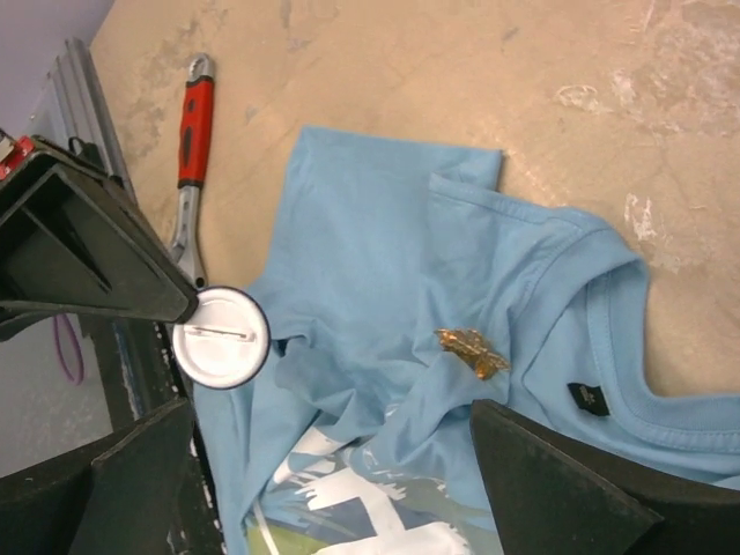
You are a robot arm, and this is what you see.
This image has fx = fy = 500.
Question: How far should you strafe to line up with the small gold ornament (mm)? No need to be exact.
Answer: right 76

Question: How far away is the round brooch from the hand's fingertips (mm)? No need to be exact.
Answer: 83

Question: Distance from the jaw tips to the small gold ornament along the approach axis (mm)? No need to be exact.
Answer: 93

